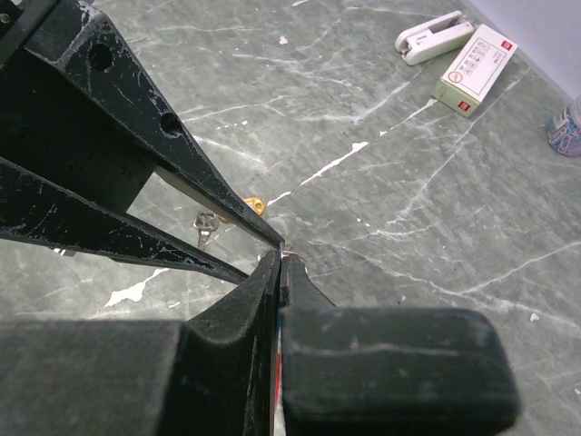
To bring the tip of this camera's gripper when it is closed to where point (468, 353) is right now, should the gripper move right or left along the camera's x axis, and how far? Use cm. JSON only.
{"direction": "right", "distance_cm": 1.8}

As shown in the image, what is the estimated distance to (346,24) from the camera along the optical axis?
485 millimetres

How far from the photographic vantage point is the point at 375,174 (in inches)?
16.18

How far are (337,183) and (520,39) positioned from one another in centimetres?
37.0

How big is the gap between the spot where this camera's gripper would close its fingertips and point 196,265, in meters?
0.040

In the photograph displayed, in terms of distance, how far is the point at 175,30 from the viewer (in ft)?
1.496

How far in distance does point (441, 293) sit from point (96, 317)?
342 mm

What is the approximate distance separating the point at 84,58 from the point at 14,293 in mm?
334

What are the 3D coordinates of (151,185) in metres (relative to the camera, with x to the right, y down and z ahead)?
(-0.157, -0.032, 0.382)

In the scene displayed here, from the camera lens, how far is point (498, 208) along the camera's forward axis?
41.1 cm

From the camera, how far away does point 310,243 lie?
0.376 m

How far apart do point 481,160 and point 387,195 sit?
0.436 feet

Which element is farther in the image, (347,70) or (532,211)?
(347,70)

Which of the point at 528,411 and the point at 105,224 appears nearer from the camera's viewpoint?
the point at 105,224

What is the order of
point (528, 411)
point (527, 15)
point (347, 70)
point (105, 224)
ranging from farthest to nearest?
point (527, 15) → point (347, 70) → point (528, 411) → point (105, 224)

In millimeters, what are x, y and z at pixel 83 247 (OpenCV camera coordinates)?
(-73, 11, 121)

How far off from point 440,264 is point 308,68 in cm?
28.7

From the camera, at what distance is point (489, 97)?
0.464 meters

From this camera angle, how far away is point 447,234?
15.51 inches

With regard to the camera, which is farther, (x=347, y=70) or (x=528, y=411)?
(x=347, y=70)

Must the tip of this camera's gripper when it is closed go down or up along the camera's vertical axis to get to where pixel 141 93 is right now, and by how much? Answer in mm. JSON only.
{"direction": "up", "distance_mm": 58}

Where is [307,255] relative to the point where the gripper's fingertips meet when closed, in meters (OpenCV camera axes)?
(0.013, 0.025, 0.223)

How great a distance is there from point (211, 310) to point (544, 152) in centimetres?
49.7

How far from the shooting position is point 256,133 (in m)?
0.415

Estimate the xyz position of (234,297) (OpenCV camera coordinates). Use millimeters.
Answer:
(-17, 22, 94)

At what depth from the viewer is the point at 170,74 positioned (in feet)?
1.420

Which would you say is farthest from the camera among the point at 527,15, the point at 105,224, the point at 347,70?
the point at 527,15
